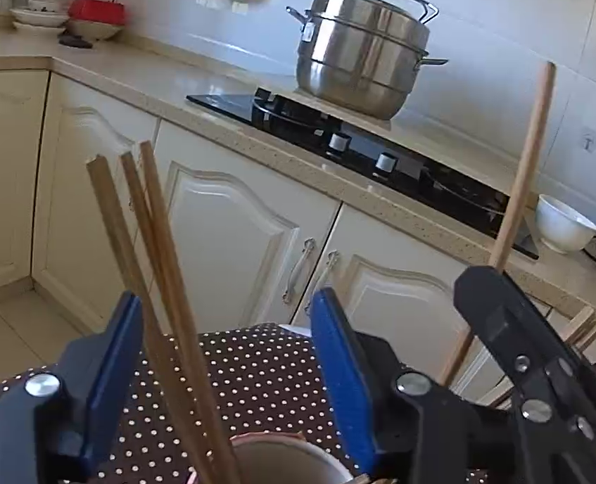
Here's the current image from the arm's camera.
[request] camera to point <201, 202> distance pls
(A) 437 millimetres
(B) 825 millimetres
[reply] B
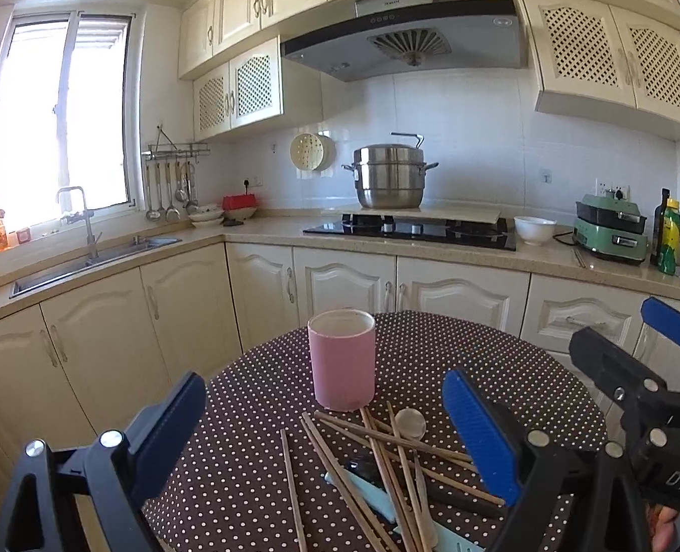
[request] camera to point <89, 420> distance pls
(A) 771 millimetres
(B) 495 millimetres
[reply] A
